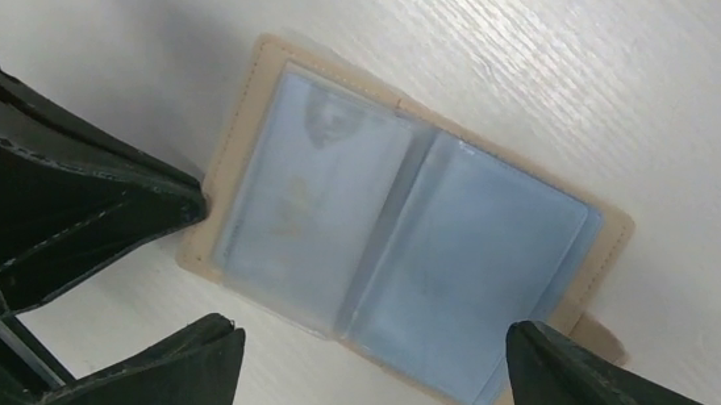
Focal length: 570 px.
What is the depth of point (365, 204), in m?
0.234
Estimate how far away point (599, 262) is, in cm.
21.9
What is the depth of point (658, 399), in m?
0.091
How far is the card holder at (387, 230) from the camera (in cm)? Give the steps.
Real span: about 18.5 cm
Edge pixels: (223, 143), (619, 352)
Span in pixels = sqrt((619 - 223)^2 + (352 - 143)^2) = 448 px
Distance = focal length * real span / span in pixels = 570 * 18.5 / 448 = 23.5 cm
